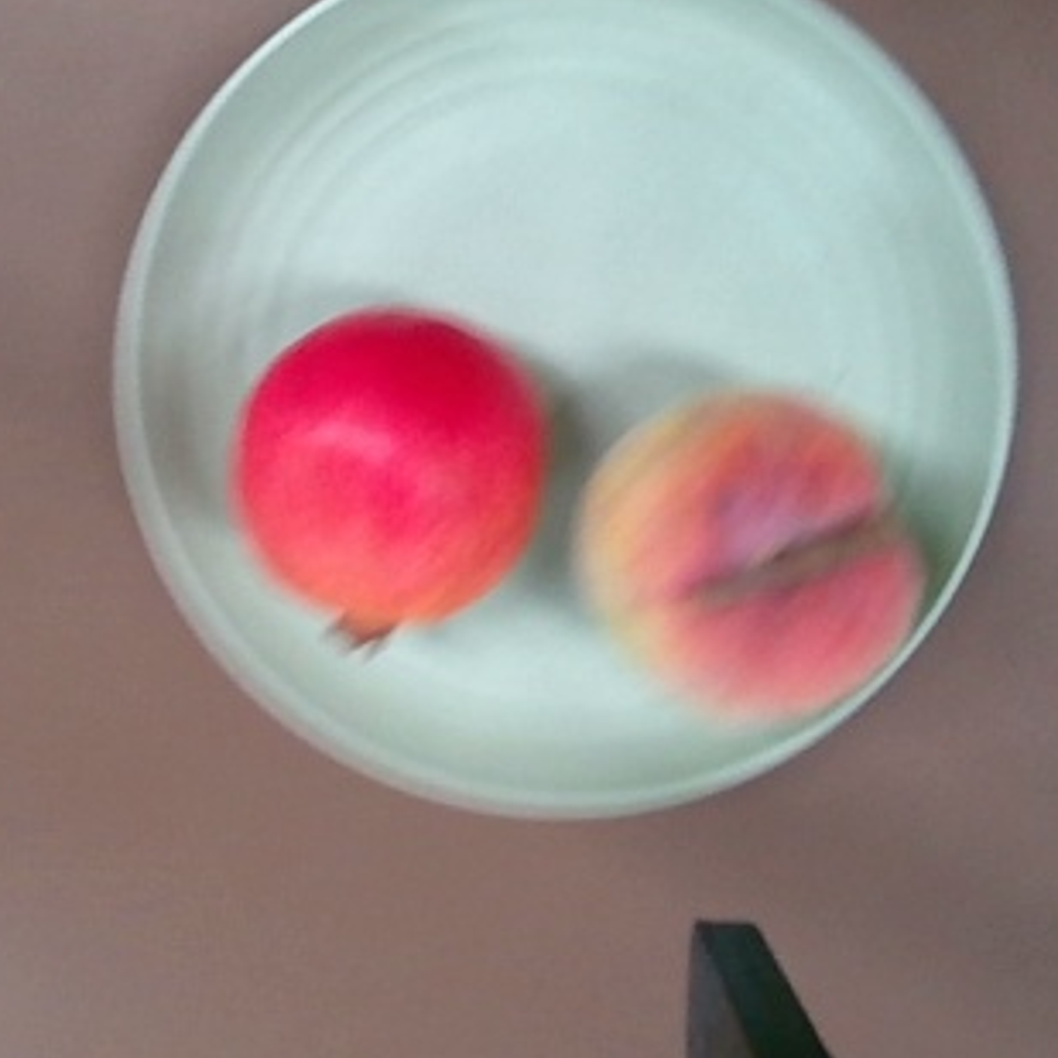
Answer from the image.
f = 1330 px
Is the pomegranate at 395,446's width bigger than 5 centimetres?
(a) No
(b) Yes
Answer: b
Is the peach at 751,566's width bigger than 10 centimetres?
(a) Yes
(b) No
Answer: b
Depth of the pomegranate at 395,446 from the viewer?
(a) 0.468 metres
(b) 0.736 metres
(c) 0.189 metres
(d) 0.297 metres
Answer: d
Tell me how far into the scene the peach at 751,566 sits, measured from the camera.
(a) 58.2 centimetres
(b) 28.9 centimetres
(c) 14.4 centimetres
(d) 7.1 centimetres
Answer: b
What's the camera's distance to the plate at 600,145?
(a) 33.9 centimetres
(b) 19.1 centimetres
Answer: a
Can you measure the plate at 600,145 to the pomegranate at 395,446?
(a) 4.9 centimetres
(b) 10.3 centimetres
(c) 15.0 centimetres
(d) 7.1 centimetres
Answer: b
